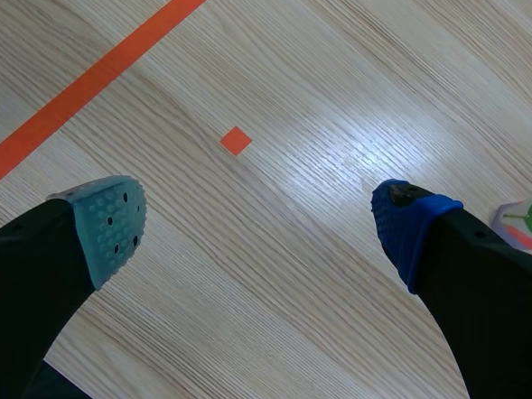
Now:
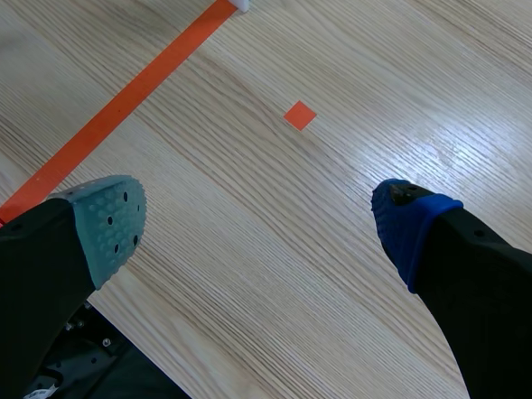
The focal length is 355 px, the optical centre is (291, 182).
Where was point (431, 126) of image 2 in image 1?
[356, 156]
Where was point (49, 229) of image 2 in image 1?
on the gripper
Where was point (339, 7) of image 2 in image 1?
[277, 34]
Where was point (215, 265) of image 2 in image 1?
[147, 289]
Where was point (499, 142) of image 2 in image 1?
[413, 172]
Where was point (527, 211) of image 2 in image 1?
hidden
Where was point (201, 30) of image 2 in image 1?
[137, 45]
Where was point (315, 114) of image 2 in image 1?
[251, 140]
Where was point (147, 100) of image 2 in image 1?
[76, 117]
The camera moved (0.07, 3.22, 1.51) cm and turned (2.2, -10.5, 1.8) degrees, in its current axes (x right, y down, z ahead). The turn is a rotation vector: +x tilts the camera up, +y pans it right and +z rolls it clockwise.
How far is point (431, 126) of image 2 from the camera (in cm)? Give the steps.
Match in image 1: (356, 156)
Lens distortion: small
Without the rotation = (356, 156) rotated by (-2.2, 10.5, -1.8) degrees = (425, 166)
Disparity in y = 166 - 126 = 40 px
Pixels from centre = 166 - 182 = -16 px
Depth = (focal length * move down - pixels from centre * move ahead) / disparity = (355 * 3.22 - (-16) * 1.51) / 40 = (1143.1 - (-24.16)) / 40 = 1167.26 / 40 = 29.2 cm
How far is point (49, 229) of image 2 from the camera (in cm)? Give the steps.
Match in image 1: it moves with the camera, so can't triangulate
Depth by eye: about 7.9 cm
